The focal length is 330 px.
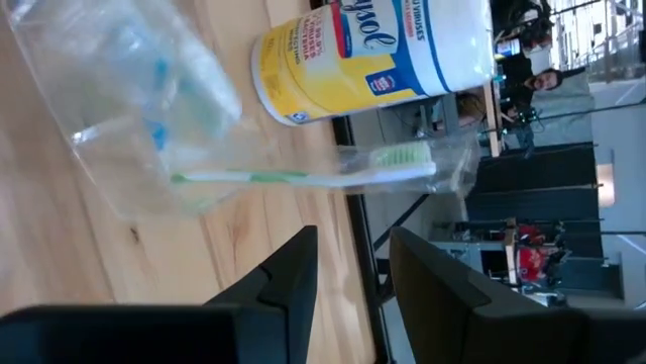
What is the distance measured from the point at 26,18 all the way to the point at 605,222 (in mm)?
5083

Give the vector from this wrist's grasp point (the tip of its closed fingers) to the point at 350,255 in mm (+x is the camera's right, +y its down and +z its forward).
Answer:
(30, 87, 371)

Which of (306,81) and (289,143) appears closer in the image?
(306,81)

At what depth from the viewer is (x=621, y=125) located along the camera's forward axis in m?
3.64

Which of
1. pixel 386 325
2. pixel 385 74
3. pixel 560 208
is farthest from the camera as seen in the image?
pixel 560 208

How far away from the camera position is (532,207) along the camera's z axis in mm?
4267

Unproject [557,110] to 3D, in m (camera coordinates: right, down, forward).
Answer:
(2.769, -0.851, 3.828)

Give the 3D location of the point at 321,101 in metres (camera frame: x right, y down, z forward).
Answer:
(-0.001, -0.078, 0.313)

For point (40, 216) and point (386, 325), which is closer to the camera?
point (40, 216)

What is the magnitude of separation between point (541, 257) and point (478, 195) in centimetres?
132.4

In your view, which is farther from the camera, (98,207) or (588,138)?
(588,138)

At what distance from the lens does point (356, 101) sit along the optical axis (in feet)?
0.99

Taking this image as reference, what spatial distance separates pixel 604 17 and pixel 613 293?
300.1 centimetres

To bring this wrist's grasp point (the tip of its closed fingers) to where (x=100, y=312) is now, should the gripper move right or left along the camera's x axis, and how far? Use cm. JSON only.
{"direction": "left", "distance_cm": 3.5}

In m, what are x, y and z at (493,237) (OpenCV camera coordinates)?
(1.832, 0.580, 3.508)

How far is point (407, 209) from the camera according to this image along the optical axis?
3.31m

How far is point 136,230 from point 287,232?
0.540ft

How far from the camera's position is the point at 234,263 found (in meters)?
0.30

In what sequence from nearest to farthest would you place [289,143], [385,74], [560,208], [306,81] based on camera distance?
[385,74] < [306,81] < [289,143] < [560,208]

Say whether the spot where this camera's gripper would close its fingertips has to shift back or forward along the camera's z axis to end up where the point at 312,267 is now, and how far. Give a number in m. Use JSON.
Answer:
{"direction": "back", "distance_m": 0.023}

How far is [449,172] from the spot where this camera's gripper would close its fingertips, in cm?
6.6

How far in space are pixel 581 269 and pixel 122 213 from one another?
4.78 metres

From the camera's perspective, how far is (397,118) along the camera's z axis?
3.32m

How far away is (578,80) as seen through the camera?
3690mm

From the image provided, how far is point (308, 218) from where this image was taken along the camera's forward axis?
39.8cm

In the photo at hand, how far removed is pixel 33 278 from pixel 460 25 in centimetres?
30.9

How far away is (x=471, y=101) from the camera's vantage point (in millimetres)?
2907
